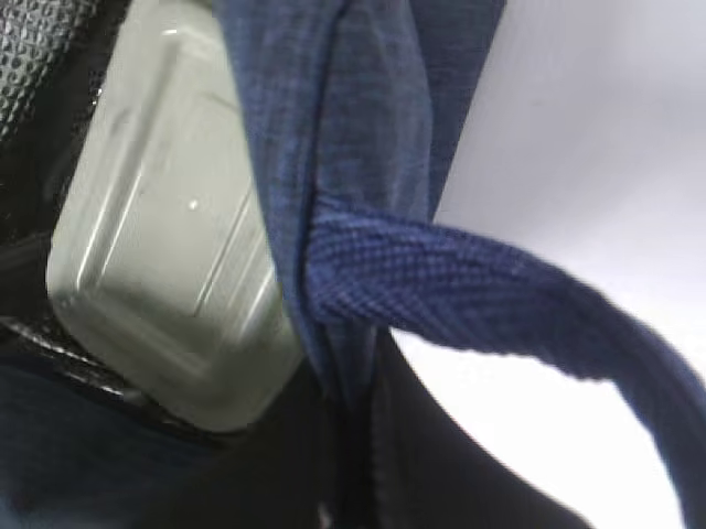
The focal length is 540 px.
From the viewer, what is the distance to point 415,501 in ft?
0.197

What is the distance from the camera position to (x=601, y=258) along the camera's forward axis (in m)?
0.217

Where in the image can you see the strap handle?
(498,297)

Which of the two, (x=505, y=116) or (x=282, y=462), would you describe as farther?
(x=505, y=116)

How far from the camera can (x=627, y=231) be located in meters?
0.212

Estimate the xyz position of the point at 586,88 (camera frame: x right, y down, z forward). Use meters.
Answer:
(0.090, -0.061, 0.214)

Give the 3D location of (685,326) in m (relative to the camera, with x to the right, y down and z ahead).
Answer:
(0.125, 0.031, 0.207)

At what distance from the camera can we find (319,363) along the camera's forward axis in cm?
9.4

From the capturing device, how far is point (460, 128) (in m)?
0.231

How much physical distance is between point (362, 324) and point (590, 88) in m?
0.162

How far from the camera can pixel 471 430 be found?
250 millimetres

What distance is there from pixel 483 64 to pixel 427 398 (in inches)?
6.94

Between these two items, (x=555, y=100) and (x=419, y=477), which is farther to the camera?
(x=555, y=100)

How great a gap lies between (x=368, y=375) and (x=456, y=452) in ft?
0.081

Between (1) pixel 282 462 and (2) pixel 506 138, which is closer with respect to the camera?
(1) pixel 282 462

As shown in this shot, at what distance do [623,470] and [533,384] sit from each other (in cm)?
4.7

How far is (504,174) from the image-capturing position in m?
0.231

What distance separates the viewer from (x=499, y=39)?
0.227 meters
